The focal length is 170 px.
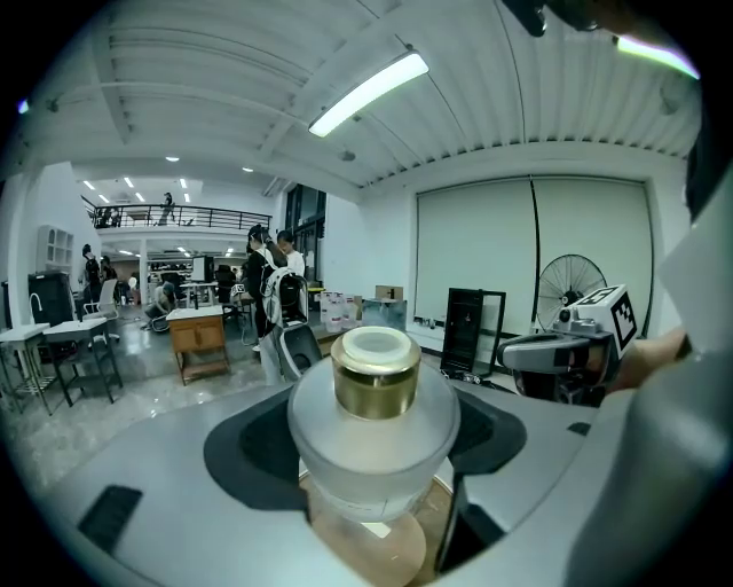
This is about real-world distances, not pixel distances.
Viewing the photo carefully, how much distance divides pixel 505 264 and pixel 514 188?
1086 millimetres

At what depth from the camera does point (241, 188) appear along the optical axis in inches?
199.64

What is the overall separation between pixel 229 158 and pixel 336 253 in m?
2.835

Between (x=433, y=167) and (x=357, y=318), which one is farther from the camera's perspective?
(x=357, y=318)

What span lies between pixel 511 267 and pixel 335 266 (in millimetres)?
3499

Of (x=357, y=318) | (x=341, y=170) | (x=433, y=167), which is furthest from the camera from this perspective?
(x=357, y=318)

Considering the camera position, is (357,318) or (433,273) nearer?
(433,273)

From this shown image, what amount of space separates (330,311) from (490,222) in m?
2.859

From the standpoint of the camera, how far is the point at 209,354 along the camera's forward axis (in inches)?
67.60

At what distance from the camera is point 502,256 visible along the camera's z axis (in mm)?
1993

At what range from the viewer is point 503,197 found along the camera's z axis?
6.136 ft

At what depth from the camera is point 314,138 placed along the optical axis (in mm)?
1763

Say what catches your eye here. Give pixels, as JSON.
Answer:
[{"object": "jar", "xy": [373, 431]}, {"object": "gold cap", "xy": [376, 373]}]

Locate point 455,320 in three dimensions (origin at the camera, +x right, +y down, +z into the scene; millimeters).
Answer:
(1110, 325, 2053)

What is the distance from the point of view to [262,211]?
582.4cm

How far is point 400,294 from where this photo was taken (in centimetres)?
288.0

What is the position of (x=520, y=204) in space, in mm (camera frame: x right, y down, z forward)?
(2053, -1211, 1728)

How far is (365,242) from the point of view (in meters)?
3.410
